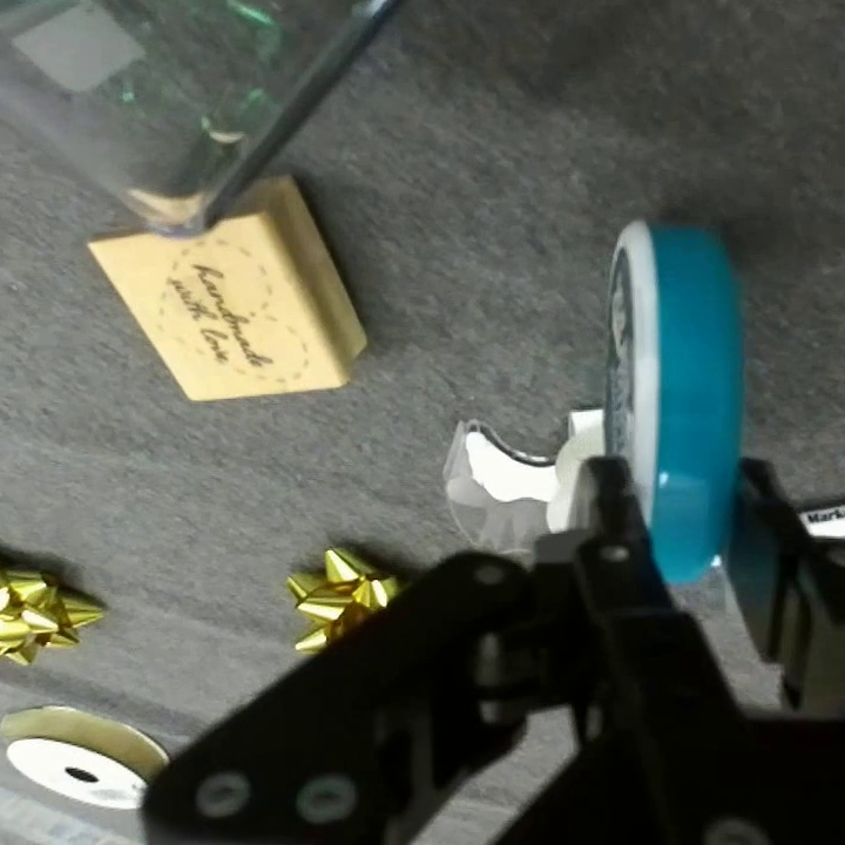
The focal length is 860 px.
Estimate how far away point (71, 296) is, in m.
0.256
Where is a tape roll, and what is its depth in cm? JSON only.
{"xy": [79, 752], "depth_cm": 46.5}
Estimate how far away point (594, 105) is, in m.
0.190
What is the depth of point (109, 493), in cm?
32.3
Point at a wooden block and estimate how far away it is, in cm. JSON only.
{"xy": [235, 297], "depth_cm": 21.3}
